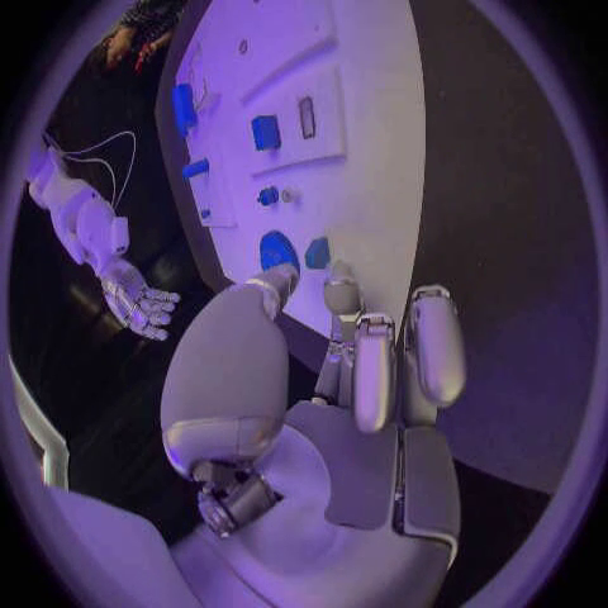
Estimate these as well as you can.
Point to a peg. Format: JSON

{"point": [318, 251]}

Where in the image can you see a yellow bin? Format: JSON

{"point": null}

